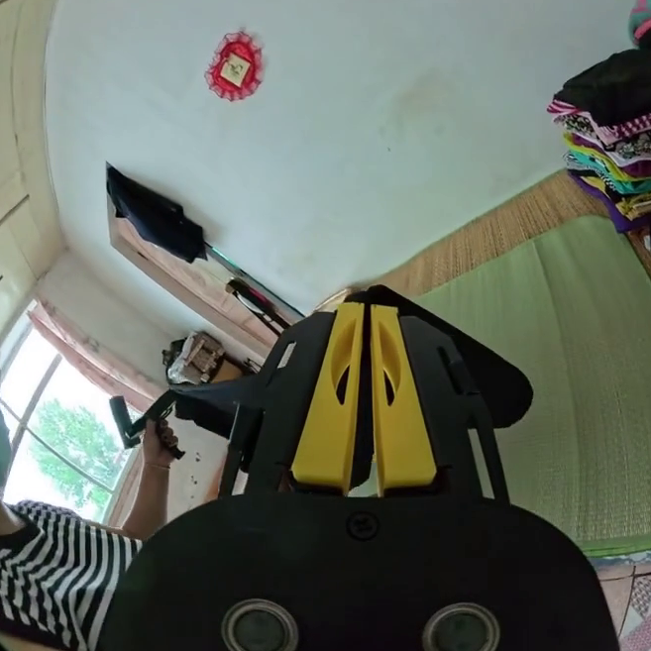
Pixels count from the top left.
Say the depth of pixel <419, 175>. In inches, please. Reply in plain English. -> The camera is separated from pixel <419, 175> by 41.2 in.
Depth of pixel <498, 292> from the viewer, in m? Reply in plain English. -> Seen from the camera, pixel <498, 292> lies at a depth of 0.771 m.
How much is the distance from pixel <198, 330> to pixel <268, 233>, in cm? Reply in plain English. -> The Euclidean distance from pixel <198, 330> to pixel <268, 233> measures 227.1 cm.
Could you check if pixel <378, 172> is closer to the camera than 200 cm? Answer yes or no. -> yes
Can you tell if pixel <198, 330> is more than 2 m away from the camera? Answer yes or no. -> yes
